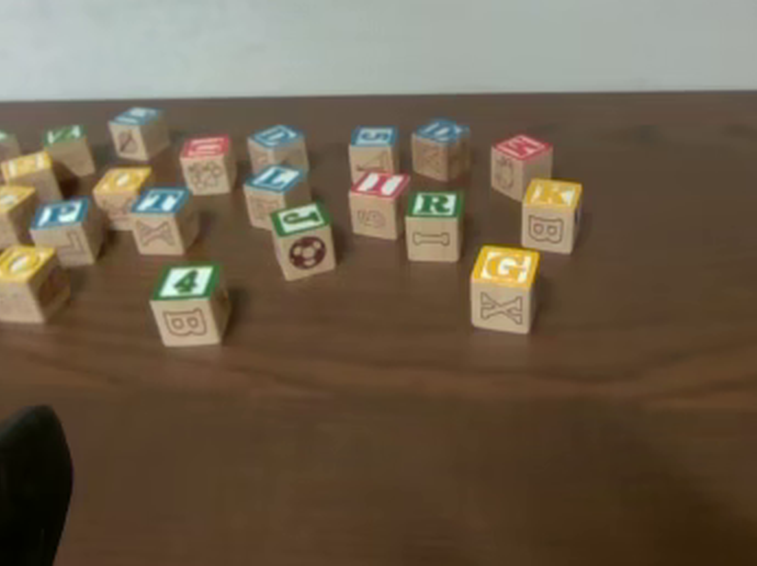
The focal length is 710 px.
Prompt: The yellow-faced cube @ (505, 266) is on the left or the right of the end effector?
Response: right

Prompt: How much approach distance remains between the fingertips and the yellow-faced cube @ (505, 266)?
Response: 0.236 metres

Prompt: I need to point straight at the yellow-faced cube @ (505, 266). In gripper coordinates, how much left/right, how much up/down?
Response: 0.044 metres to the right, then 0.105 metres down

